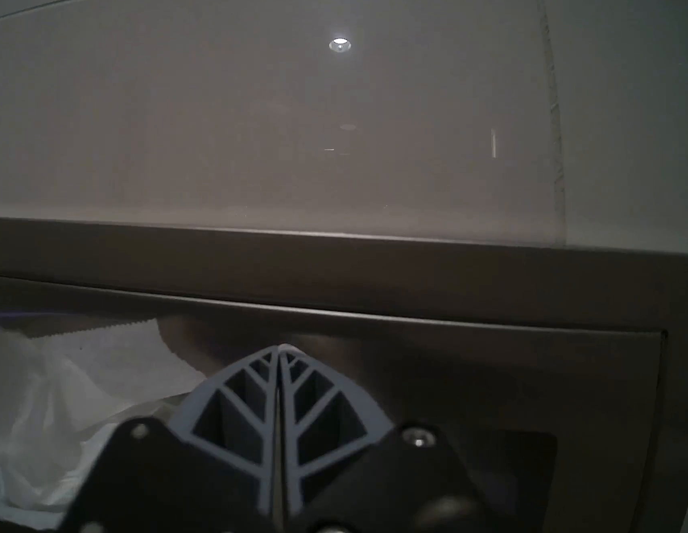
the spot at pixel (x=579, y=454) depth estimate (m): 0.124
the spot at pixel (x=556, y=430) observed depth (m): 0.126
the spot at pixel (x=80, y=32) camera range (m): 0.157
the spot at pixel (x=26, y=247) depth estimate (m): 0.144
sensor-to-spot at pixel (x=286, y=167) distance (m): 0.146
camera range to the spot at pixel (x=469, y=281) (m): 0.132
